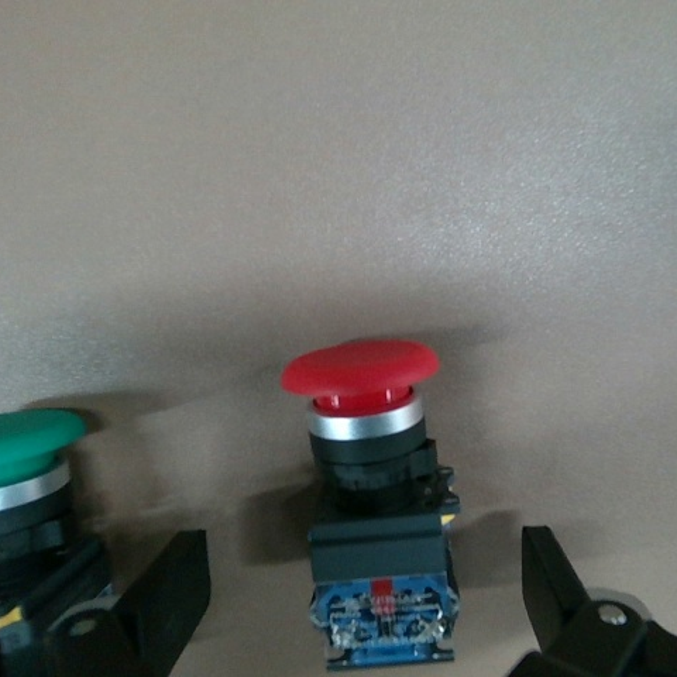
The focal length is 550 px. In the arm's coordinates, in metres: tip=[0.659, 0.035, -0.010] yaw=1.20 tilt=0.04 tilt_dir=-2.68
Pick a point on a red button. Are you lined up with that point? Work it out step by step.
Red button: pixel (358, 377)
Spot straight below the gripper: (365, 539)
Gap right in the picture ≈ 0.002 m
Gap up in the picture ≈ 0.055 m
Picture right, in the arm's axes = (cos(yaw), sin(yaw)) = (cos(1.20), sin(1.20)) = (0.362, 0.932)
Picture up, in the arm's axes = (-sin(yaw), cos(yaw)) = (-0.932, 0.362)
Move = gap right × picture right + gap up × picture up = 0.002 × (0.362, 0.932) + 0.055 × (-0.932, 0.362) = (-0.051, 0.022) m
Goal = tip + move = (0.659, 0.035) + (-0.051, 0.022) = (0.608, 0.057) m
Distance to move = √((-0.051)² + 0.022²) = 0.056 m
Lined up (within 0.02 m)? 0.056 ≥ 0.02, so no
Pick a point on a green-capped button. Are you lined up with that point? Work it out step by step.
Green-capped button: pixel (0, 450)
Spot straight below the gripper: (365, 539)
Gap right in the picture ≈ -0.085 m
Gap up in the picture ≈ 0.038 m
Picture right, in the arm's axes = (cos(yaw), sin(yaw)) = (cos(1.20), sin(1.20)) = (0.362, 0.932)
Picture up, in the arm's axes = (-sin(yaw), cos(yaw)) = (-0.932, 0.362)
Move = gap right × picture right + gap up × picture up = -0.085 × (0.362, 0.932) + 0.038 × (-0.932, 0.362) = (-0.066, -0.065) m
Goal = tip + move = (0.659, 0.035) + (-0.066, -0.065) = (0.593, -0.030) m
Distance to move = √((-0.066)² + (-0.065)²) = 0.093 m
Lined up (within 0.02 m)? 0.093 ≥ 0.02, so no
